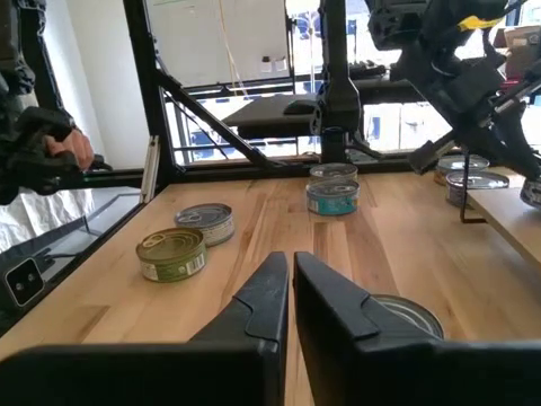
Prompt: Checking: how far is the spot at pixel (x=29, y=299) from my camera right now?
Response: around 40.8 cm

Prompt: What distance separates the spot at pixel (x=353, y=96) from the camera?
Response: around 68.0 cm

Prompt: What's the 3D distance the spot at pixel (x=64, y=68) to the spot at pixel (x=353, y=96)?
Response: around 264.5 cm

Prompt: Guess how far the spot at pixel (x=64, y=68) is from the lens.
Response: around 260.4 cm

